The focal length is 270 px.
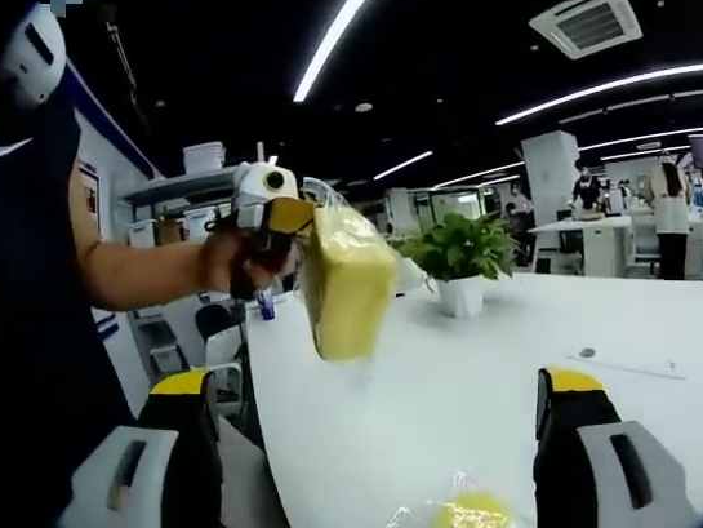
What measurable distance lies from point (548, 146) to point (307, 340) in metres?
5.769

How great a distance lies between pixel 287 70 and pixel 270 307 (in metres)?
2.330

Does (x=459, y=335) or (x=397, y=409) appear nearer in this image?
(x=397, y=409)

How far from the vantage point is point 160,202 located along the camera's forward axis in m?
2.324

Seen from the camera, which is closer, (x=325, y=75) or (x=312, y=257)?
(x=312, y=257)

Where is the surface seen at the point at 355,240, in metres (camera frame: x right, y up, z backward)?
(0.002, 0.013, -0.156)

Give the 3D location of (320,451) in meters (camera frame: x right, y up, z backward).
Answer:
(-0.057, -0.298, -0.358)

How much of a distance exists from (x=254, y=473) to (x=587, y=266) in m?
3.320

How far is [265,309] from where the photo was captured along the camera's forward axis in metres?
1.208

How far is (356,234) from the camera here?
16.1 centimetres

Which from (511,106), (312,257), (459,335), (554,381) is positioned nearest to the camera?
(554,381)

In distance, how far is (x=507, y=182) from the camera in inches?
196.18

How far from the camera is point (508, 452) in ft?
0.836

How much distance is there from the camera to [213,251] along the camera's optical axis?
0.293m

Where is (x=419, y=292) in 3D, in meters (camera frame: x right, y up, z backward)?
(0.305, -0.129, -1.190)

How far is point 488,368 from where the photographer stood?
47.9 cm

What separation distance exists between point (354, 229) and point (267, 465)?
0.420 metres

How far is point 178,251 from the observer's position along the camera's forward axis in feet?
1.003

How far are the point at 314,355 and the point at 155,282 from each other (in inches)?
21.17

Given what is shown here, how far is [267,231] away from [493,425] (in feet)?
1.342

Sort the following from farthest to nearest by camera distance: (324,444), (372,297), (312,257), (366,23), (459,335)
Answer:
(366,23)
(459,335)
(324,444)
(312,257)
(372,297)

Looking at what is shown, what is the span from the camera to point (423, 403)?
0.433 m

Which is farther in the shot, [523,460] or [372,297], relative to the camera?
[523,460]
